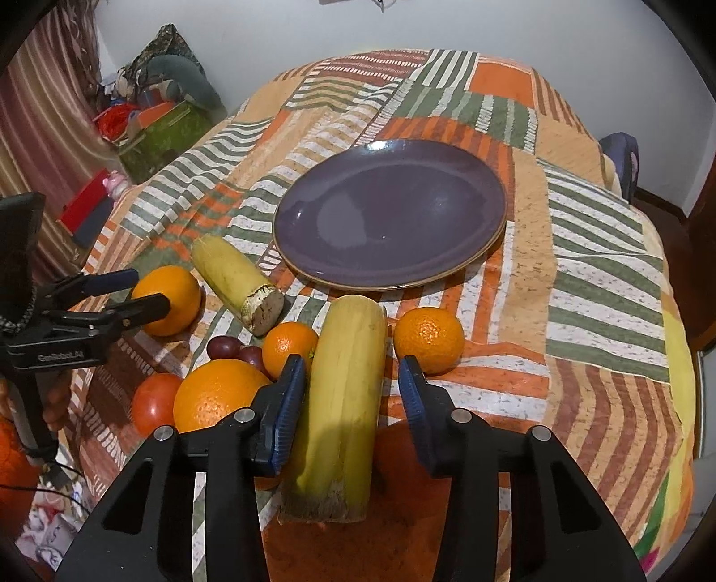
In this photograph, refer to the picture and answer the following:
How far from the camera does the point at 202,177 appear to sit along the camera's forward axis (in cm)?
33.0

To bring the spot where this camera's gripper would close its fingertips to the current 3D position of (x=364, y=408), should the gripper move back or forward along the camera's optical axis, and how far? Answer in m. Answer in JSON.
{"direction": "back", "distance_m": 0.038}

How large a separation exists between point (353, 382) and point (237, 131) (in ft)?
1.614

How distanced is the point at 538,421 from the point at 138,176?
187.2 cm

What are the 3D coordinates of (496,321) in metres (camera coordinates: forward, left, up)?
(0.156, -0.092, -0.015)

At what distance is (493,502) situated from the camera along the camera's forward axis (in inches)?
1.65

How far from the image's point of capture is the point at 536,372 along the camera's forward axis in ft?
0.394

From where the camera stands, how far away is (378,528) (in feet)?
0.310

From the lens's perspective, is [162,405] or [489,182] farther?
[489,182]

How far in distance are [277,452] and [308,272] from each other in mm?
131

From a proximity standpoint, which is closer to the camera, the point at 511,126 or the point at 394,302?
the point at 394,302

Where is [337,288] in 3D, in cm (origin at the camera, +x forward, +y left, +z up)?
(18.4, 0.8, 0.5)

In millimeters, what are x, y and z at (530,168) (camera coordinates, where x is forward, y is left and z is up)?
(220, -188, 134)

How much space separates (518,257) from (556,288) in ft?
0.114

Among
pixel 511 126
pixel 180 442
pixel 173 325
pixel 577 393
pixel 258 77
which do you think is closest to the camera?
pixel 180 442

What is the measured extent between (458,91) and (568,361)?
411 millimetres

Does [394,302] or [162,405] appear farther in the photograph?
[394,302]

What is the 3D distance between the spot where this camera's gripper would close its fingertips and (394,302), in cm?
5.7

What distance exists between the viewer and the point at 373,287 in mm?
165

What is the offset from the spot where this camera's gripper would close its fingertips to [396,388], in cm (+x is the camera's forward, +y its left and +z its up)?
(0.9, -2.3, -1.1)

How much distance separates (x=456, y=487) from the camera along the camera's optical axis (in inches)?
2.03

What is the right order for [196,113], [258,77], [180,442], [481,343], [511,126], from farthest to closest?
[196,113] → [258,77] → [511,126] → [481,343] → [180,442]

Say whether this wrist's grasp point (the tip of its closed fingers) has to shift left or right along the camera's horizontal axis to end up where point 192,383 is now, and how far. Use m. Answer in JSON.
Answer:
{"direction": "left", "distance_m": 0.072}

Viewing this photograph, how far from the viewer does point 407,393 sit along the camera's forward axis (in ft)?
0.315

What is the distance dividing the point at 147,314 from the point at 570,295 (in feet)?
0.933

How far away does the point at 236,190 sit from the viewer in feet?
1.000

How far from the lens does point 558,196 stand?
7.50 inches
